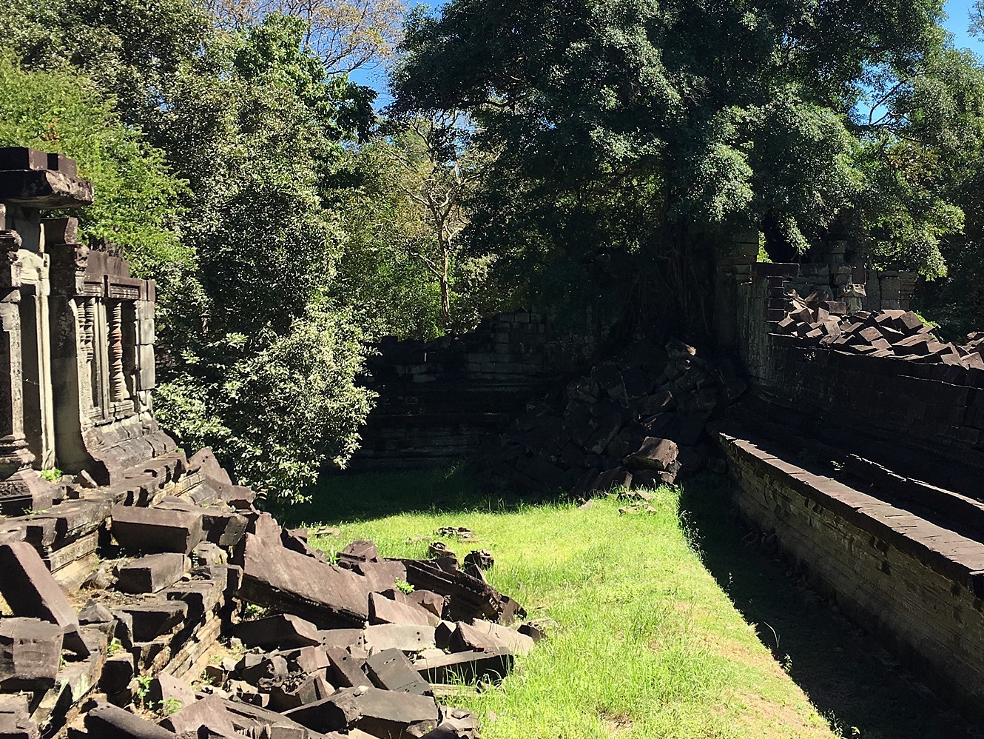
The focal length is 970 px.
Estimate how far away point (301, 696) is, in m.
5.250
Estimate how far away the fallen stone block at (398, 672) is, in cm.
585.2
